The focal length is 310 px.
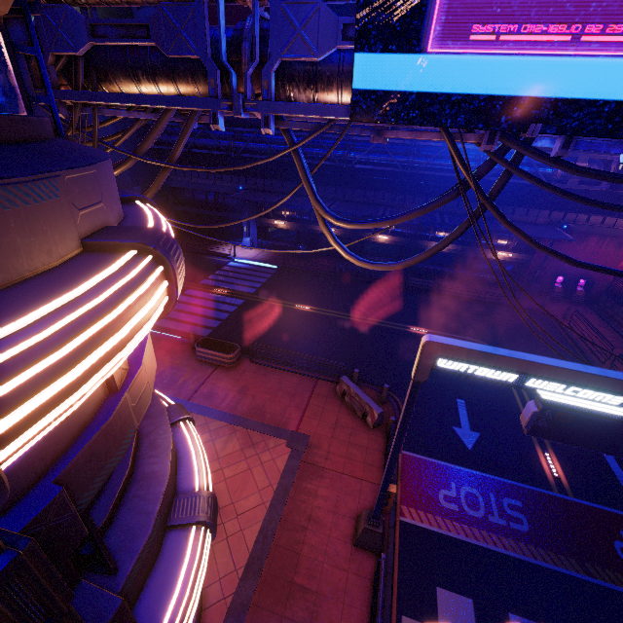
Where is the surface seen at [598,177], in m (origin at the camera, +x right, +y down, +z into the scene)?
(4.73, -2.21, 5.14)

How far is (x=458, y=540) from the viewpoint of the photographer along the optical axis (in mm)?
9688

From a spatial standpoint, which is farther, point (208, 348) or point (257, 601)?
point (208, 348)

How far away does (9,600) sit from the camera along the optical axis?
7.18 feet

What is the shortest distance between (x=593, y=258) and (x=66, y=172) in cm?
3285

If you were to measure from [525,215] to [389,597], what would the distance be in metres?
26.9

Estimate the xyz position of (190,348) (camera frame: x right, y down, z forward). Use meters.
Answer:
(-6.57, 1.98, 16.89)

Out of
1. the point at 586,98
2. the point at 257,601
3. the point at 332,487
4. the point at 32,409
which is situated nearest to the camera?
the point at 32,409

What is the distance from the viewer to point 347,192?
90.2 ft

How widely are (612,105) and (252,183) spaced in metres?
28.5

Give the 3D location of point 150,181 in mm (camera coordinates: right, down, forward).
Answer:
(-15936, -12855, 30812)

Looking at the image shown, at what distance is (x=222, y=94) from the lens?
647 cm

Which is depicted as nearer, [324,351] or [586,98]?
[586,98]

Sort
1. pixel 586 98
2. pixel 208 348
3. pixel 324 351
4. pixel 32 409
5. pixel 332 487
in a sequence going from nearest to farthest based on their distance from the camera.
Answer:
pixel 32 409 → pixel 586 98 → pixel 332 487 → pixel 208 348 → pixel 324 351

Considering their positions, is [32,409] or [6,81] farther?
[6,81]

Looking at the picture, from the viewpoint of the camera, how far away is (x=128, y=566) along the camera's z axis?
408cm

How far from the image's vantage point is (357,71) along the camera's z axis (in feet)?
16.1

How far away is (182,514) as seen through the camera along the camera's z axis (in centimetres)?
520

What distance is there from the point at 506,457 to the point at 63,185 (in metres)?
15.5

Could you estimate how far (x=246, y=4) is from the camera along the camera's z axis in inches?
223

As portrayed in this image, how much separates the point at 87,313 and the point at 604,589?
1428cm

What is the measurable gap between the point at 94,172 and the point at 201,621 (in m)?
10.00

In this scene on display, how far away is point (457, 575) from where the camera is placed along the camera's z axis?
8891 millimetres
